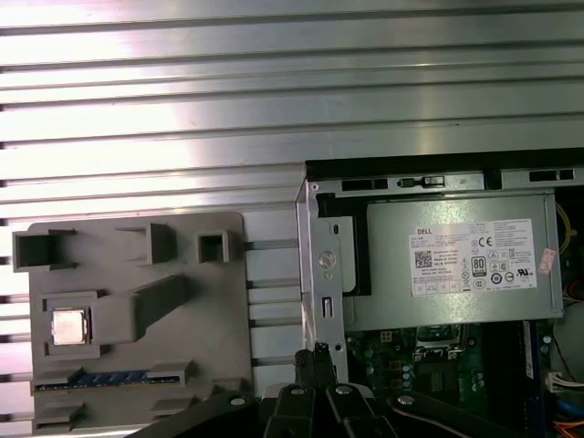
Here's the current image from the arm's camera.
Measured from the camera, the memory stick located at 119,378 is 34.6 cm away.
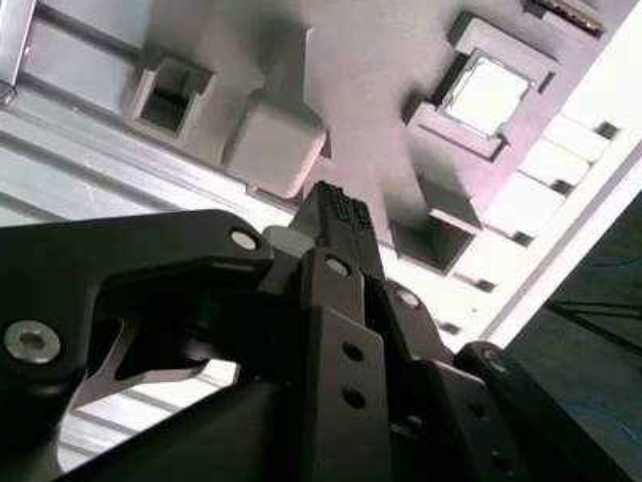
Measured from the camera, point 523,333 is 151.6 cm away.
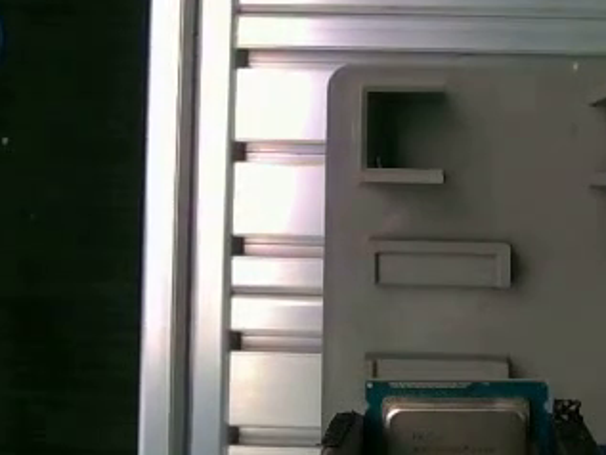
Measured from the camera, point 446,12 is 30.8 cm away.
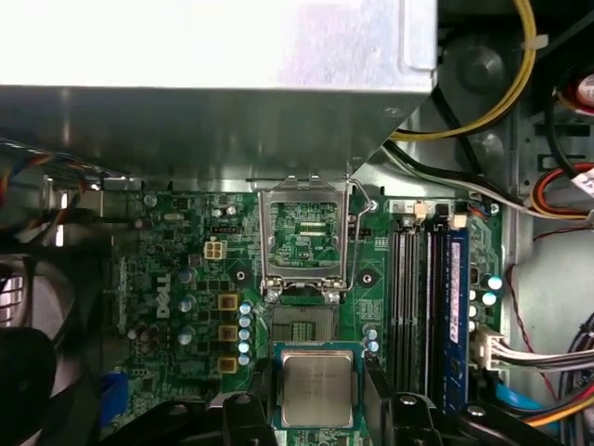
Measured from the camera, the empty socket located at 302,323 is 21.7 cm away.
